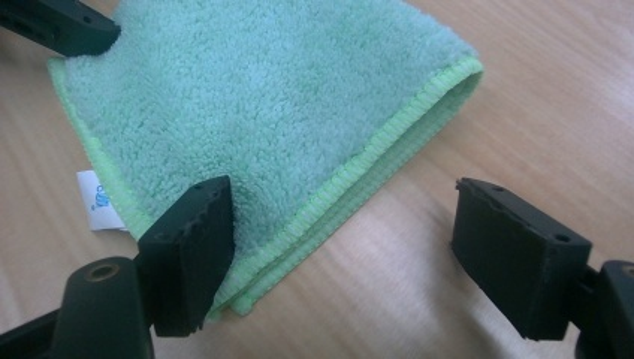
[request] Give me the direct distance from the surface at (265, 44) to the cloth near (254, 96). Measure in millimeters. No need to be exact.
[reply] 21 millimetres.
[request] Tell me the distance from the camera to the cloth near (254, 96). Measure in millimeters. No need to be exact.
[reply] 101 millimetres.
[request] Can you measure the white label near (97, 201) to the surface at (441, 302) in millimeters? No need to be exact.
[reply] 113 millimetres.
[request] Distance of the white label near (97, 201) from the lens in millimeters? No need to be exact.
[reply] 105 millimetres.
[request] Estimate the distance between the camera and the surface at (525, 334). Measure in millimeters. No need to be exact.
[reply] 65 millimetres.
[request] Is the surface at (441, 302) less than 60 millimetres out from the lens? Write 1 for yes and 0 for no.
[reply] 0
[request] what is distance of the surface at (583, 77) to the camera
Measure in millimeters. No need to be exact.
[reply] 131 millimetres.
[request] Quick one: depth of the surface at (257, 278) in millimeters? No need to be exact.
[reply] 87 millimetres.
